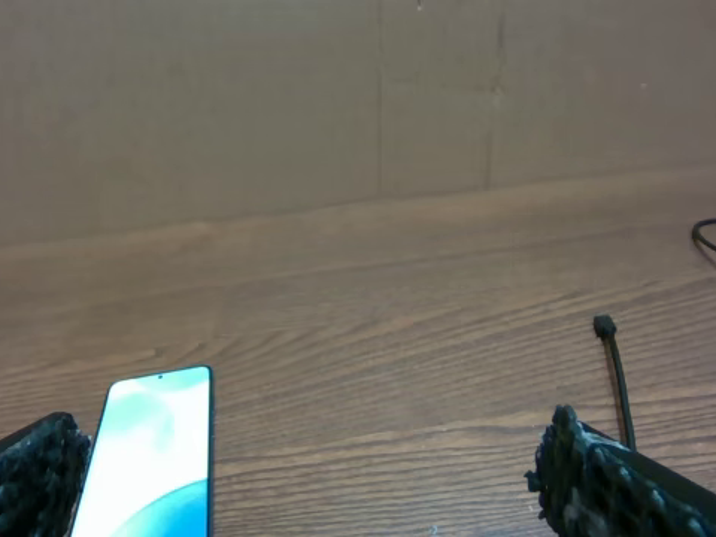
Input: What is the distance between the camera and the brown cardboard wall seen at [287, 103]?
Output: about 56.5 centimetres
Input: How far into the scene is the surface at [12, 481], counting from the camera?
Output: about 7.1 centimetres
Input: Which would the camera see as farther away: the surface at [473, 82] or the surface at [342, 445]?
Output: the surface at [473, 82]
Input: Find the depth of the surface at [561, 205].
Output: about 60.7 centimetres
